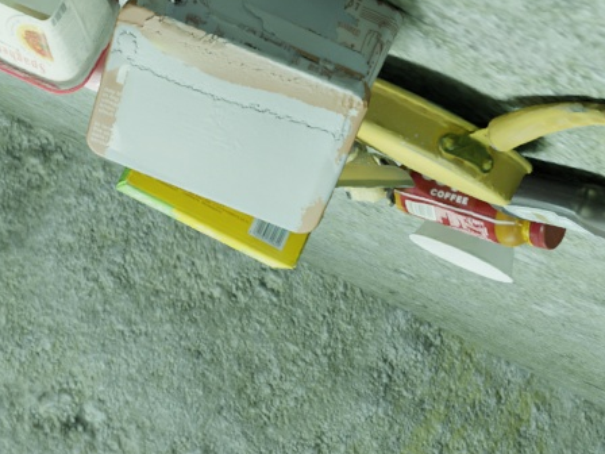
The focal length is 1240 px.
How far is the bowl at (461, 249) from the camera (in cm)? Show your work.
Edges: (410, 234), (512, 268)
Real size ≈ 11.7 cm
Apparent size = √((512 - 410)² + (268 - 234)²) = 108 px
Depth = focal length · real size / apparent size = 1240 · 11.7 / 108 = 134.3 cm
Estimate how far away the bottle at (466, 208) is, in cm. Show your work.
Edges: (396, 189), (553, 249)
Real size ≈ 16.4 cm
Apparent size = √((553 - 396)² + (249 - 189)²) = 168 px
Depth = focal length · real size / apparent size = 1240 · 16.4 / 168 = 121.0 cm
